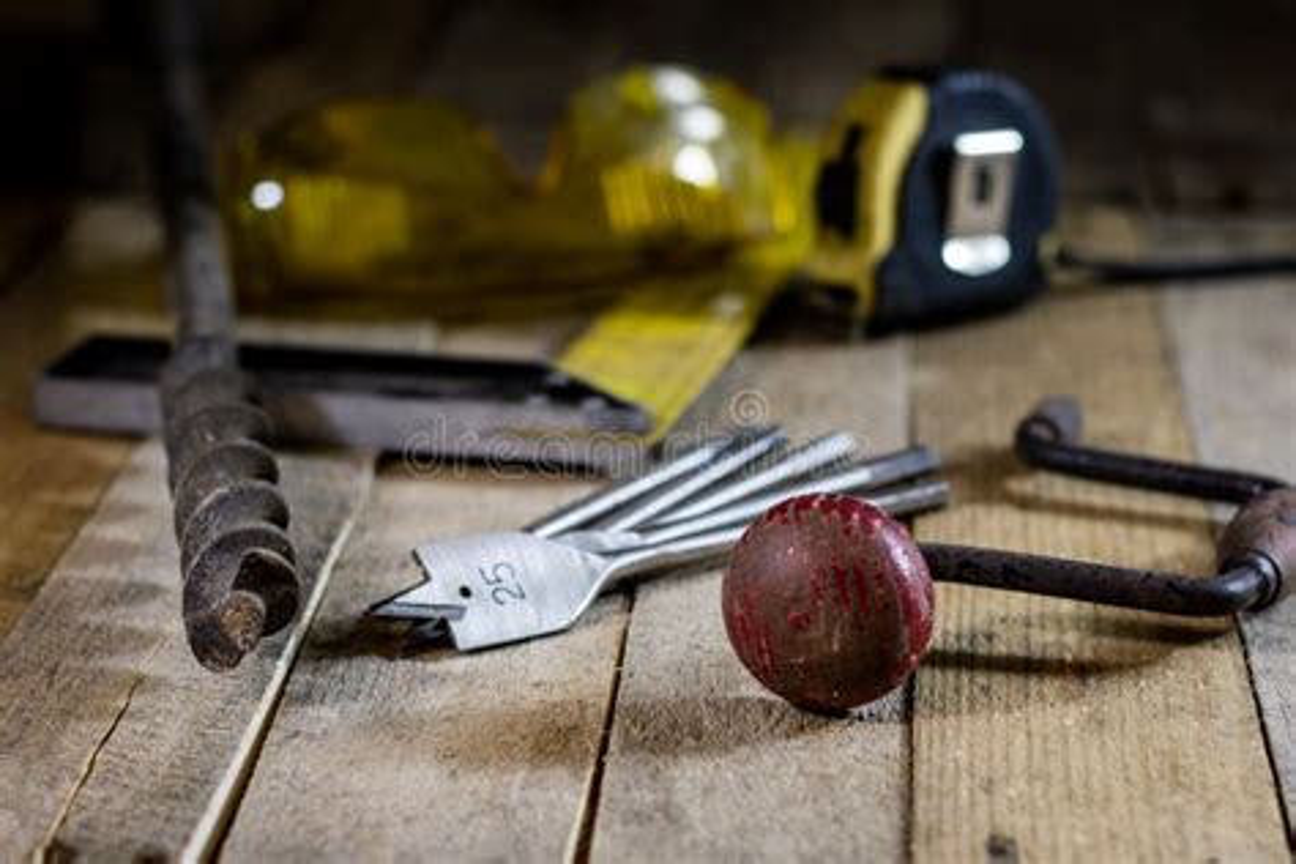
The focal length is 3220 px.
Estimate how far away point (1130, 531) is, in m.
0.671
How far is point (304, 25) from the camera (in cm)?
103.5
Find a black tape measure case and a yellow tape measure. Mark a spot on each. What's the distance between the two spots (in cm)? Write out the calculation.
Black tape measure case: pixel (936, 198), depth ≈ 76.5 cm
Yellow tape measure: pixel (671, 340), depth ≈ 76.0 cm
Offset across the image ≈ 7.2 cm
Depth offset = 76.5 - 76.0 = 0.5 cm
Total distance = sqrt(offset across the image^2 + depth offset^2) = sqrt(7.2^2 + 0.5^2) = 7.2 cm
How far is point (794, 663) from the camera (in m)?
0.584
